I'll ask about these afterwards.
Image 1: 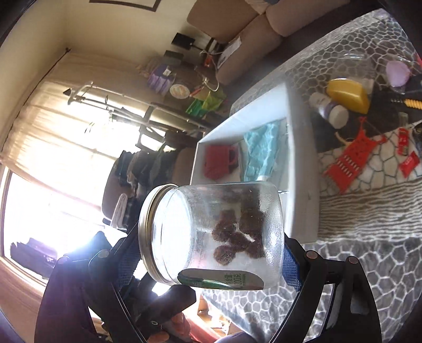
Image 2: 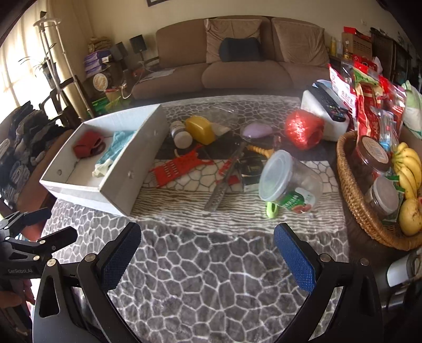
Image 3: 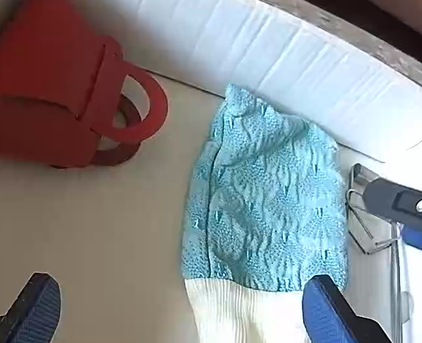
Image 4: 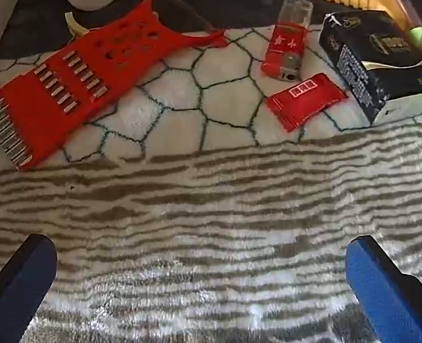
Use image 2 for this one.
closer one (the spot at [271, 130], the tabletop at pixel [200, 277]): tabletop at pixel [200, 277]
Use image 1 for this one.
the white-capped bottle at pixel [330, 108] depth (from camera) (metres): 0.229
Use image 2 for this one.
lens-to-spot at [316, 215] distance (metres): 0.249
